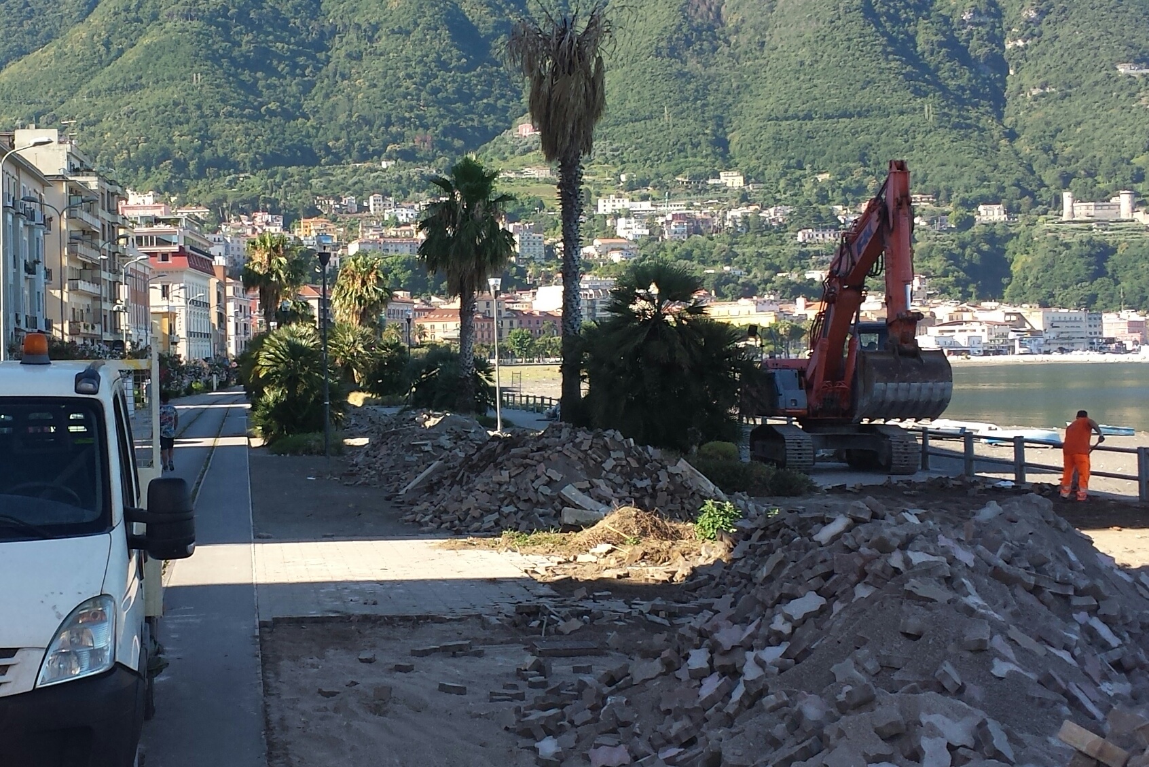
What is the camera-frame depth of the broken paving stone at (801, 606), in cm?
764.5
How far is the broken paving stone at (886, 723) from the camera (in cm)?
571.1
